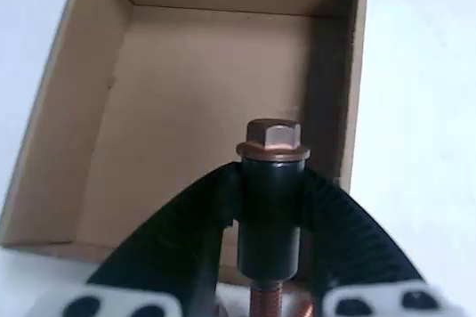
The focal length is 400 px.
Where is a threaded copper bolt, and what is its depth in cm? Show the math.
Location: (264, 297)
Edge pixels: (250, 307), (280, 308)
Size in the image = sqrt((280 - 250)**2 + (308 - 307)**2) = 30 px
True size ~ 1.1 cm
Depth = focal length * true size / size in the image = 400 * 1.1 / 30 = 14.7 cm
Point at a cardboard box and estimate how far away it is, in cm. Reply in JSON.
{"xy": [178, 48], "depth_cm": 26.0}
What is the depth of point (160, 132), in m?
0.245
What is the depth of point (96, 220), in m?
0.230
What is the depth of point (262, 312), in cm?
14.1
